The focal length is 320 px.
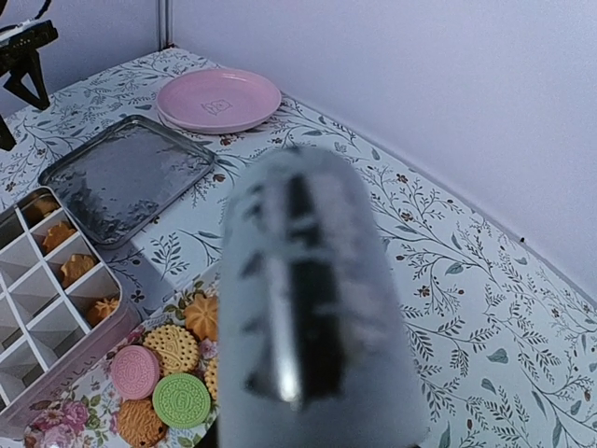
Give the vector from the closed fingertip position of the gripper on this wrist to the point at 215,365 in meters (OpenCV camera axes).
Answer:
(-0.067, 0.060, 0.132)

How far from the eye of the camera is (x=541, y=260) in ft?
1.26

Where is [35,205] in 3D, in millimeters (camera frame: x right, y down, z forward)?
(-273, -17, 250)

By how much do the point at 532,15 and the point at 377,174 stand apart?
12.08 inches

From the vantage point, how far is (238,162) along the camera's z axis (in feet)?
1.32

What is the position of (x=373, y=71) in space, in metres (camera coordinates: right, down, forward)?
(0.112, -0.228, 0.437)

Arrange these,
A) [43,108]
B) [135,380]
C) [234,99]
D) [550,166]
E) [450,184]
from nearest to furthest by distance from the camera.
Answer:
[135,380] → [43,108] → [550,166] → [450,184] → [234,99]

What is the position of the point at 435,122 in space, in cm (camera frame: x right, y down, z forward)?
(19.9, -14.6, 42.3)

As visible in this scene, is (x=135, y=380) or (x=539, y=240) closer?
(x=135, y=380)

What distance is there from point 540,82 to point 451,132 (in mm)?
152

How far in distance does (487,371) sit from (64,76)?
882 mm

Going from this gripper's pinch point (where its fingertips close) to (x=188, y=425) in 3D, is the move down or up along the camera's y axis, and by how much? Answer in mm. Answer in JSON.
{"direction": "down", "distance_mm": 99}

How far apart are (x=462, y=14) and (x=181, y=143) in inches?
16.25

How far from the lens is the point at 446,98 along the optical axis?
391mm

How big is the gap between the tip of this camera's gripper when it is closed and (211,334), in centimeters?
17.5

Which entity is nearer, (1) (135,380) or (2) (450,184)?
(1) (135,380)

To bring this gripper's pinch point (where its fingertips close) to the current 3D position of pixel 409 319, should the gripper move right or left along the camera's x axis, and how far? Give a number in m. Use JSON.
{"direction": "right", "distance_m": 0.108}

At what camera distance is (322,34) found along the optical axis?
0.45 metres

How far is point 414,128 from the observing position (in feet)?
1.48

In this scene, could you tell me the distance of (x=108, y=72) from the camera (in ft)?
1.74

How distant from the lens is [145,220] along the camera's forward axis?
0.31m

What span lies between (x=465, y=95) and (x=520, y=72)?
8.7 centimetres

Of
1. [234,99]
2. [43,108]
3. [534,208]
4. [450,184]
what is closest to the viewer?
[43,108]

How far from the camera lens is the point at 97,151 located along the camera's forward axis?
37.2cm

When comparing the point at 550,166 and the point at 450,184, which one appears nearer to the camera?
the point at 550,166

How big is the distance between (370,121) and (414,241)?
225 mm

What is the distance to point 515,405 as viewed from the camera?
0.791 feet
